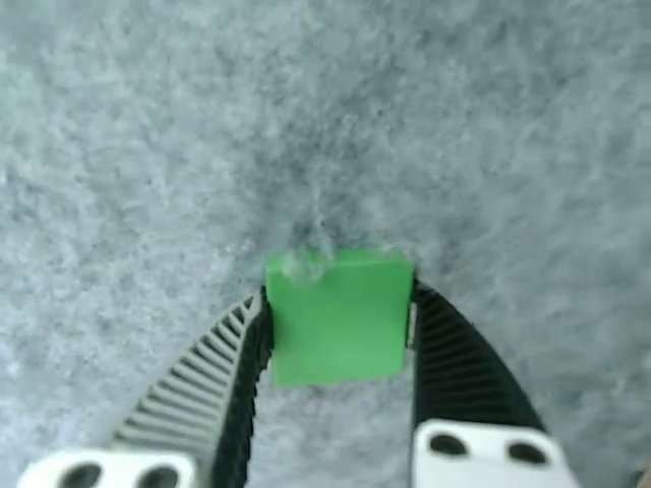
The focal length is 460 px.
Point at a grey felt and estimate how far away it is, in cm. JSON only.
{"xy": [184, 139], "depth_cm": 10.2}
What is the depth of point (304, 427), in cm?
14.0
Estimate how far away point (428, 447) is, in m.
0.07
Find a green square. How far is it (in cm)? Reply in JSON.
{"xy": [340, 322], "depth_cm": 11.7}
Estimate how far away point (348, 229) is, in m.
0.11
